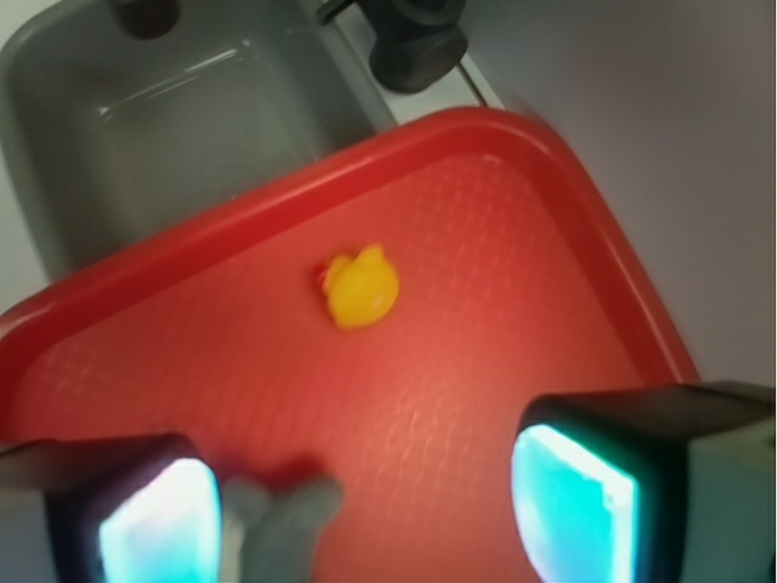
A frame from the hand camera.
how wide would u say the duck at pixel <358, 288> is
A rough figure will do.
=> ~3 cm
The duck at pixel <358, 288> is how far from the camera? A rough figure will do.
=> ~15 cm
